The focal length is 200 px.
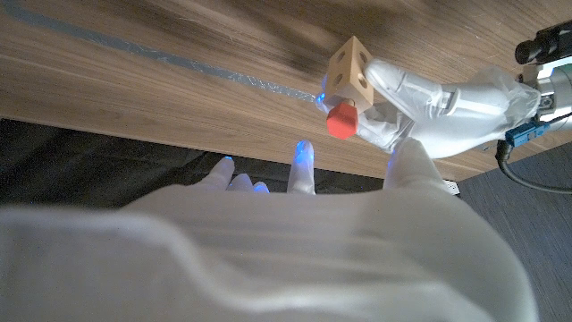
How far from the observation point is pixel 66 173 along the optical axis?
41.9 centimetres

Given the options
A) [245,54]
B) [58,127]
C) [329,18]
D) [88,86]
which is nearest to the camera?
[329,18]

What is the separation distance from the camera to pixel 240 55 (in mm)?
310

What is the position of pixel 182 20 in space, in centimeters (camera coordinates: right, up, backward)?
(-14.1, 18.1, -26.4)

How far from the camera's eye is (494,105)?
0.604ft

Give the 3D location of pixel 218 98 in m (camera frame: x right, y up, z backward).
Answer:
(-0.137, 0.123, -0.384)

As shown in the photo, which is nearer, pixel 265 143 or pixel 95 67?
pixel 95 67

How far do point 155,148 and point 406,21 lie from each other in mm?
558

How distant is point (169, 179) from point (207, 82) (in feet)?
0.873

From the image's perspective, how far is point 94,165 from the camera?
0.441 m

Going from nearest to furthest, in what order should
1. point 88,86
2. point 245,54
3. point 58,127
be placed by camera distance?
point 245,54 < point 88,86 < point 58,127

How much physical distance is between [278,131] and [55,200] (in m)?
0.475

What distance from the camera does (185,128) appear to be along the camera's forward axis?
45.3cm

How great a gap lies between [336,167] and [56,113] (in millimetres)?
687

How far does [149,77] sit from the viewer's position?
1.102 ft

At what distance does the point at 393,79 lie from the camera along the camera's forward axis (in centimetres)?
17.8

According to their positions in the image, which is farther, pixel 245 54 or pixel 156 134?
pixel 156 134

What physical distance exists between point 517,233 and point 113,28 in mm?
2238

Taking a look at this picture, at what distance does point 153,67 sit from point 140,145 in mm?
235

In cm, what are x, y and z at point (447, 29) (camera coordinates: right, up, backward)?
(23.4, 18.9, -29.5)

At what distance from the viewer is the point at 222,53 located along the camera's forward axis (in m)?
0.306

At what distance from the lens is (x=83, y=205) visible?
41.6 centimetres
